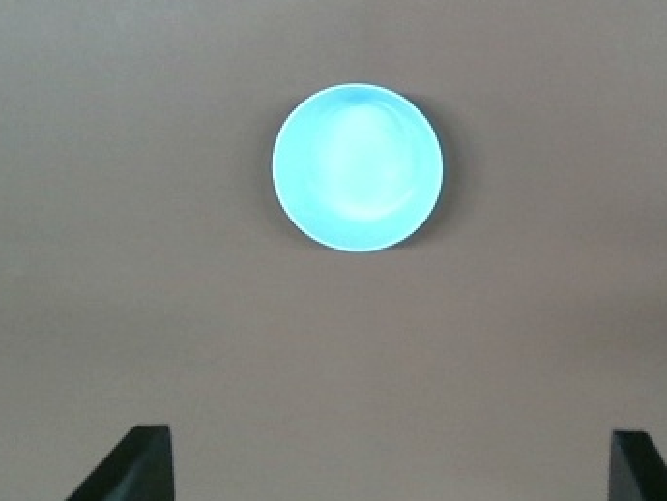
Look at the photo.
Measured in 3D, the distance from the blue bowl at (356, 167) to the spot at (551, 161) is 0.15 m.
Measured point to point, the spot at (296, 86) and the spot at (267, 320) are 0.19 m apart.
Given the spot at (62, 353) and the spot at (296, 86), the farther one from the lens is the spot at (62, 353).
